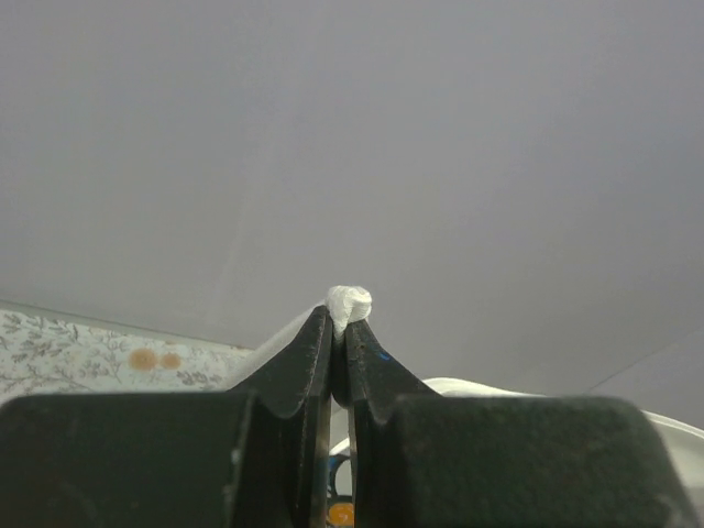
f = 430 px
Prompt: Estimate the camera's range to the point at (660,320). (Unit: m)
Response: Somewhere near 0.772 meters.

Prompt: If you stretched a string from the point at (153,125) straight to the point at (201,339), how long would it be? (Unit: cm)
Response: They're about 39.3 centimeters apart.

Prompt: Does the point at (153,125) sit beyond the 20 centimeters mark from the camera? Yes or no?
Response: yes

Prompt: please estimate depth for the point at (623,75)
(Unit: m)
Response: About 0.442 meters.

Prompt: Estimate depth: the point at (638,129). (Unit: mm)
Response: That's 488 millimeters.

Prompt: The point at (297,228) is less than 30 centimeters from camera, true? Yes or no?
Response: no

